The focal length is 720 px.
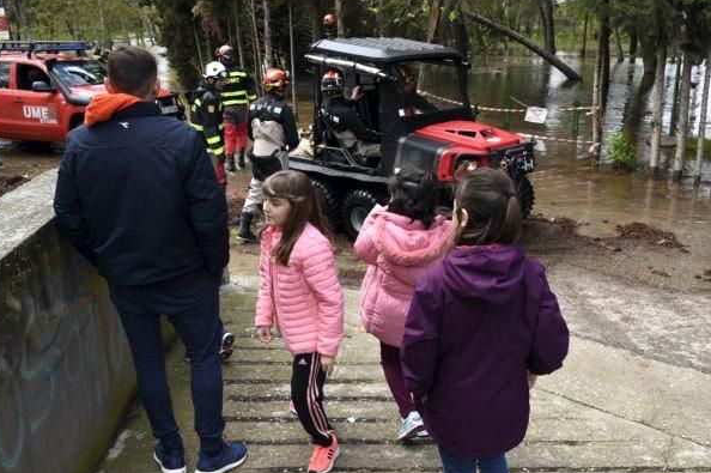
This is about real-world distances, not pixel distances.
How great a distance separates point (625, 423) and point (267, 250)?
2127 mm

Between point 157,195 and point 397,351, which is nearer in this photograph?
point 157,195

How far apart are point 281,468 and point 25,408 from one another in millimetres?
1145

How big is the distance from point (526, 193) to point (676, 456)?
4.97m

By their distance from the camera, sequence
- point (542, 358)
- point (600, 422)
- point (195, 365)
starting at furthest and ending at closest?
point (600, 422) → point (195, 365) → point (542, 358)

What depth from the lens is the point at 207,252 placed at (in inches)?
111

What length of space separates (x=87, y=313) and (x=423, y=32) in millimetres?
16193

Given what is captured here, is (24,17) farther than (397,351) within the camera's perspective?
Yes

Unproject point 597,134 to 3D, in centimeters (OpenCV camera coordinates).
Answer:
(460, -193, 1336)

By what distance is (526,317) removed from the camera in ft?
7.66

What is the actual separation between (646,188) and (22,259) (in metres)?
10.8

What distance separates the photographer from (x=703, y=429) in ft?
12.1

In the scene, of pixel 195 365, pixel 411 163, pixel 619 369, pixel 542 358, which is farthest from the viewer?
pixel 411 163

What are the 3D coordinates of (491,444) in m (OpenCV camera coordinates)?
(0.46, 0.71, 2.39)

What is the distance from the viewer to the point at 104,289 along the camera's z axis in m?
3.53

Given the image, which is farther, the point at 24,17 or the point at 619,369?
the point at 24,17

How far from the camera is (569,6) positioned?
1289 centimetres

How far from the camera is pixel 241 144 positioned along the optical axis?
11857 millimetres

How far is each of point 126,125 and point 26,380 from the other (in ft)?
3.19

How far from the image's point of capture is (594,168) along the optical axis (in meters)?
13.2

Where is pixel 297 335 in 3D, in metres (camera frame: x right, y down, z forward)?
(-0.25, 0.43, 3.09)

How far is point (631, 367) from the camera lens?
454cm

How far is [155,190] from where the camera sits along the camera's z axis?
2.69 m
